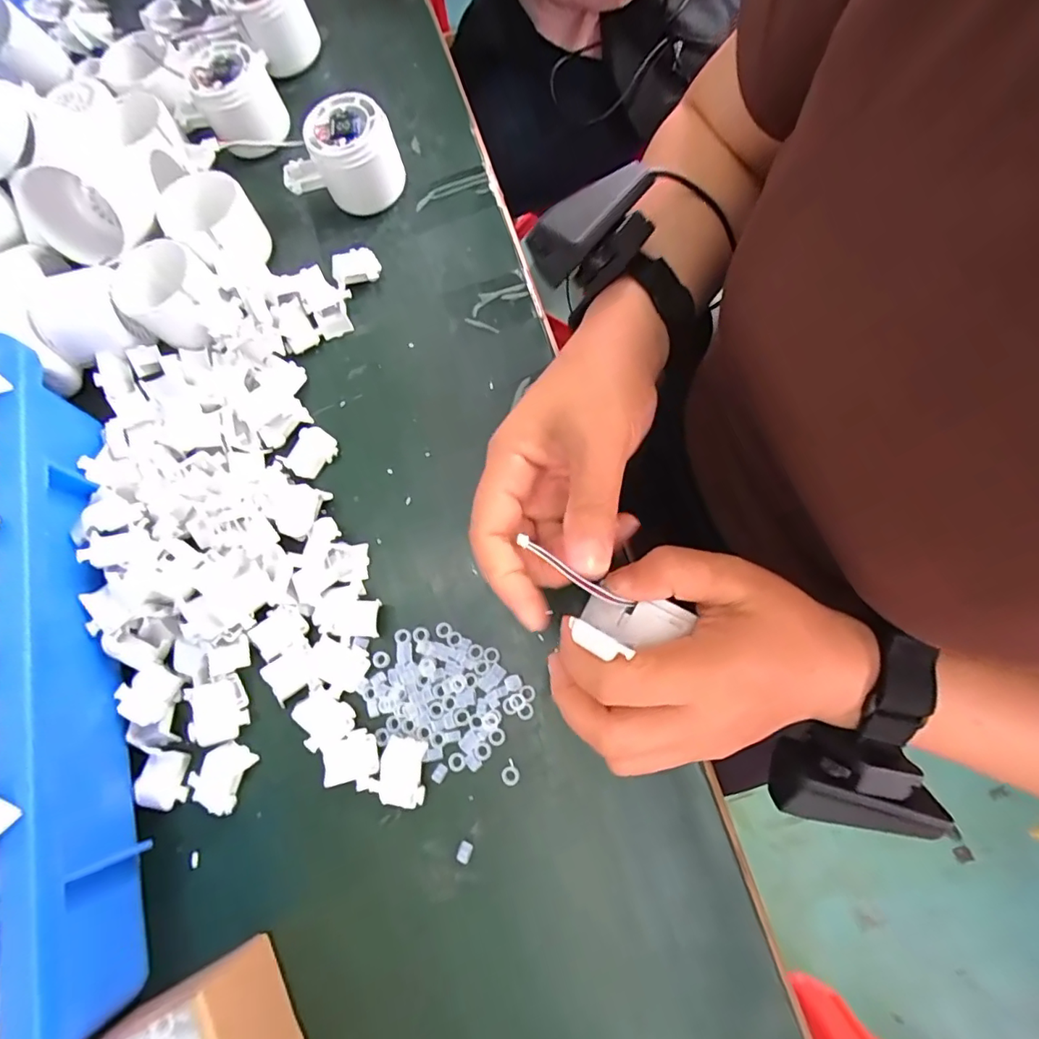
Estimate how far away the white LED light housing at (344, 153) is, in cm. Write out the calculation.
Edge pixels: (354, 91), (354, 216)
Physical size ≈ 9.1 cm
Size in pixels = 216 - 91 = 125 px
Focal length ≈ 520 px
Depth = focal length · physical size / size in pixels = 520 · 9.1 / 125 = 37.9 cm
